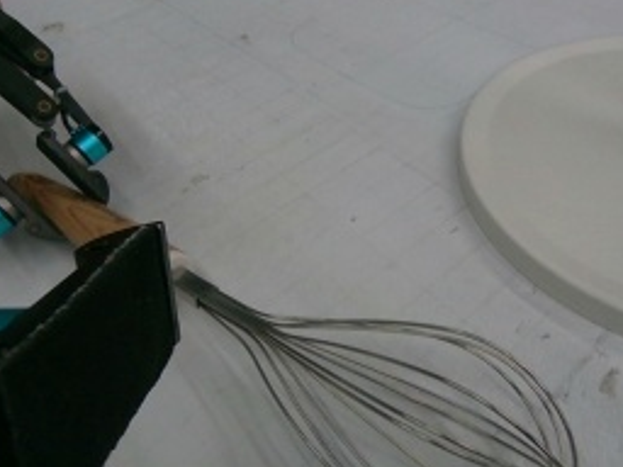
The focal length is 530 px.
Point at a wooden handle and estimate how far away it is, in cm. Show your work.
Position in the image: (81, 217)
Opposite edges: (58, 228), (76, 193)
Size in pixels = sqrt((76 - 58)^2 + (228 - 193)^2) = 39 px
True size ≈ 1.6 cm
Depth = focal length * true size / size in pixels = 530 * 1.6 / 39 = 21.7 cm
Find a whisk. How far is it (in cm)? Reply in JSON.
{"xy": [444, 436], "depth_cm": 16.7}
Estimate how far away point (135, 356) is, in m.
0.08
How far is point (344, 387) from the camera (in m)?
0.18
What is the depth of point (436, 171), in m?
0.25
